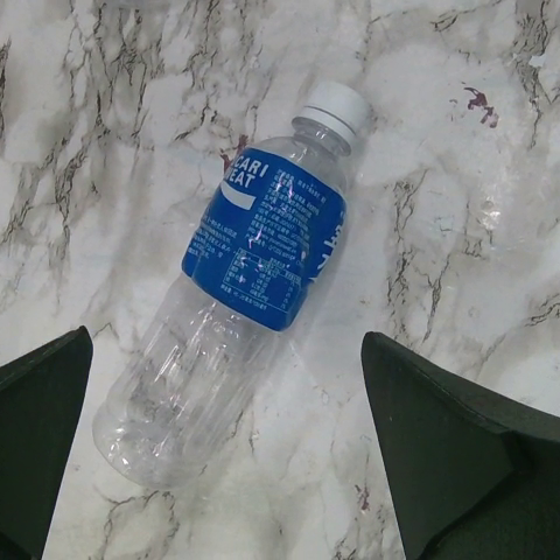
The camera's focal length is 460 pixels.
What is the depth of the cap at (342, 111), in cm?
21.9
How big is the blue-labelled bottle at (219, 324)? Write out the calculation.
Real span ≈ 24.9 cm
Edges: (135, 481), (346, 88)
Apparent span = √((346 − 135)² + (481 − 88)²) = 446 px
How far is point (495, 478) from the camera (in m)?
0.07
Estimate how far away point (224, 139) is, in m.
0.26
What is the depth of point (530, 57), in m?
0.23
